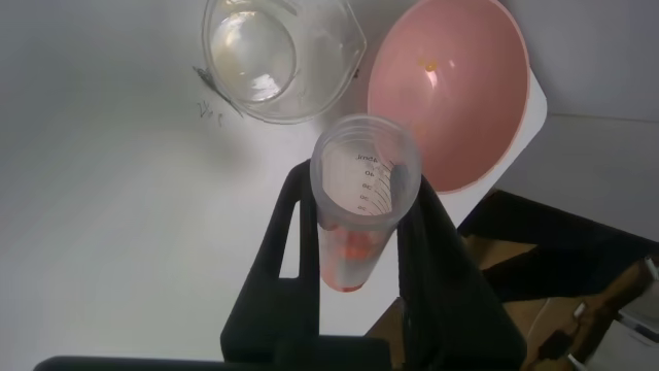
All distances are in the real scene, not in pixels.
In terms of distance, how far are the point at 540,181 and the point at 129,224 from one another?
0.693 m

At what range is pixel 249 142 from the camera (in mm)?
278

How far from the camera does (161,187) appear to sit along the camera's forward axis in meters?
0.263

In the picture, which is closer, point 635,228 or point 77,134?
point 77,134

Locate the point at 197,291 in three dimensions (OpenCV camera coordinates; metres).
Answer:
(-0.116, 0.091, 0.298)

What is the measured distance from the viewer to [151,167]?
0.256 metres

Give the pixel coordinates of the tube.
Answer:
(358,210)

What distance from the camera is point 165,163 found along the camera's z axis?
0.259m

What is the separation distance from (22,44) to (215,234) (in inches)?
7.12

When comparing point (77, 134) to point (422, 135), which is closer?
point (77, 134)

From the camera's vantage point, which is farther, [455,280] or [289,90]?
[289,90]

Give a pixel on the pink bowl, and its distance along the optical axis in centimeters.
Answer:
(452, 88), 31.0 centimeters

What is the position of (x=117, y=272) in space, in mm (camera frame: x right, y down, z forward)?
(-170, 68, 269)

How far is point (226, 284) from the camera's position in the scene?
307 millimetres

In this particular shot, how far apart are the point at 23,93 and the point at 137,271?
0.490ft

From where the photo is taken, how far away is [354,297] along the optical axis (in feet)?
1.194

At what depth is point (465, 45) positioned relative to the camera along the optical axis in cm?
28.2

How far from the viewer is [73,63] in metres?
0.221

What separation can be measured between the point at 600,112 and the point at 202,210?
1.391 feet
